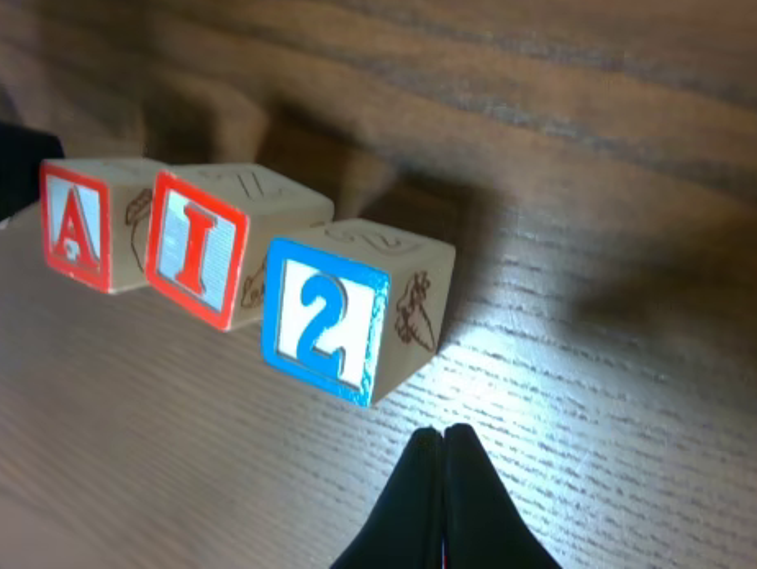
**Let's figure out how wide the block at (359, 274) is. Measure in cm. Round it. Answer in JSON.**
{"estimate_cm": 4}

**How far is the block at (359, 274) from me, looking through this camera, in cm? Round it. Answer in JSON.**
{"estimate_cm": 10}

